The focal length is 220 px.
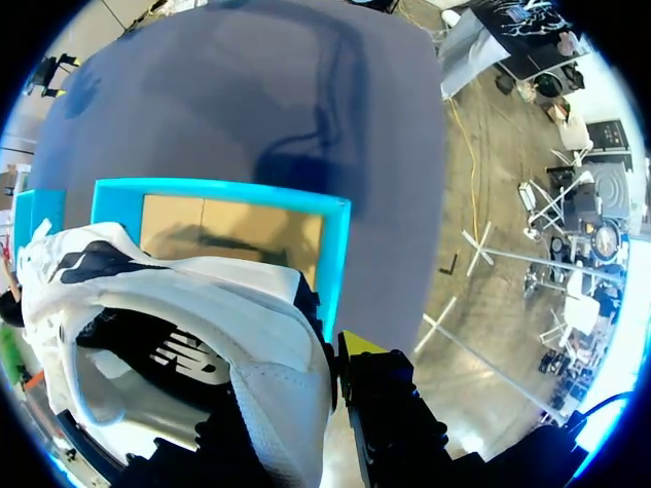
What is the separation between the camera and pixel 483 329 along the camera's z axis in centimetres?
142.8

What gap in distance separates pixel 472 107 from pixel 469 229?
1.073 m

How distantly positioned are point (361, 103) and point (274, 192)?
0.954 ft

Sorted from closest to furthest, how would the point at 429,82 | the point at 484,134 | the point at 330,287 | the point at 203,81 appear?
the point at 330,287, the point at 203,81, the point at 429,82, the point at 484,134

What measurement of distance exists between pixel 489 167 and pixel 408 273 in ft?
5.219

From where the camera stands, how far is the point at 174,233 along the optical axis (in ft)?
1.050

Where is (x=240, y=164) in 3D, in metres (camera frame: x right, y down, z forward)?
(-0.146, -0.137, 0.337)

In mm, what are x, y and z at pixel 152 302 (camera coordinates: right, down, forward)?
(-80, 27, 74)

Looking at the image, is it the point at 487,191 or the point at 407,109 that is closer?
the point at 407,109

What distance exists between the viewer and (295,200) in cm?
24.9

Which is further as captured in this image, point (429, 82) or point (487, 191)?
point (487, 191)

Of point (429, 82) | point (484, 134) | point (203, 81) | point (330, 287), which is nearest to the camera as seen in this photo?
point (330, 287)

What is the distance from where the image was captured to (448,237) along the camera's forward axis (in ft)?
4.154

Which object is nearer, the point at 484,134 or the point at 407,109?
the point at 407,109

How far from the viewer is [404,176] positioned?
0.380m

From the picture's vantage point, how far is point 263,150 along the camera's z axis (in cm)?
34.1

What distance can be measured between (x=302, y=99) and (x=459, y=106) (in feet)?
5.334

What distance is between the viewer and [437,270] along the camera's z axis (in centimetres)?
127.7

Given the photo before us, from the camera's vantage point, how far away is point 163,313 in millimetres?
73

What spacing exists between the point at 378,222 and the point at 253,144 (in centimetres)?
26.2

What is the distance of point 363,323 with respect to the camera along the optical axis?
394mm

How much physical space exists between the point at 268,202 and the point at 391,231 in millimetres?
220

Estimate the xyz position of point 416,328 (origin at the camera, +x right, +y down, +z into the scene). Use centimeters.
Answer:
(19.5, 18.0, 41.4)
